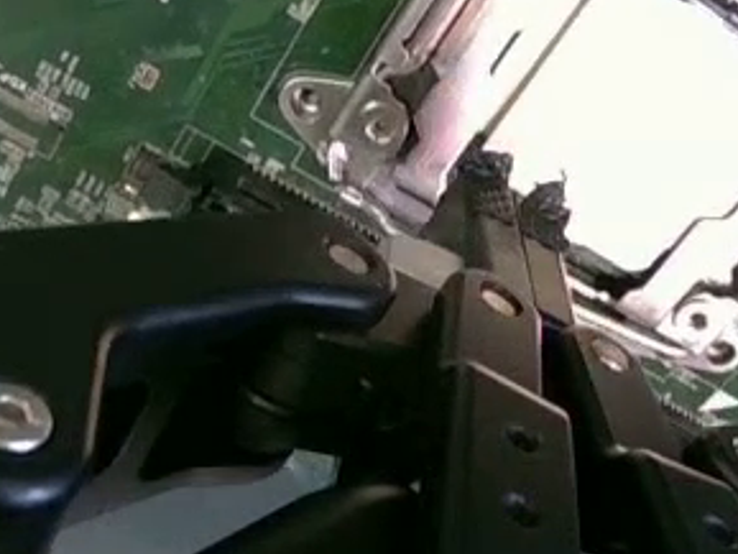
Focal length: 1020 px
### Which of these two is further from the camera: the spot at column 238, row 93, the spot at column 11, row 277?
The spot at column 238, row 93

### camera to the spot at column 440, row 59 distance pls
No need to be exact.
165 millimetres

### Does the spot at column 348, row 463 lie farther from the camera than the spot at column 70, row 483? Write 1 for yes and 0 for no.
1

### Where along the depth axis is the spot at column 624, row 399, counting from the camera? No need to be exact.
114 millimetres

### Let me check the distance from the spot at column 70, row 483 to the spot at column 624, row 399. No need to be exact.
66 millimetres

